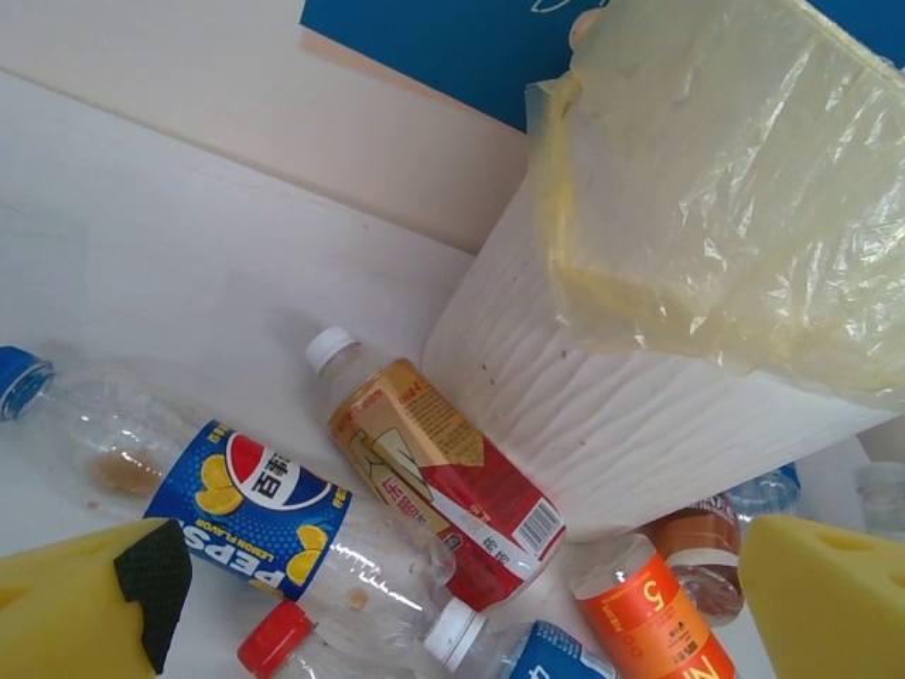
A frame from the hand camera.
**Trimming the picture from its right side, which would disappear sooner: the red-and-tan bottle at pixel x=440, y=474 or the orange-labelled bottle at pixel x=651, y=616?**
The orange-labelled bottle

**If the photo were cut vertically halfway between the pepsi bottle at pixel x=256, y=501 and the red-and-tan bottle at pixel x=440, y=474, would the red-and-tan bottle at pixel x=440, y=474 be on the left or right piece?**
Right

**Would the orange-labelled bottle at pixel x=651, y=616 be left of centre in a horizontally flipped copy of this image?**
Yes

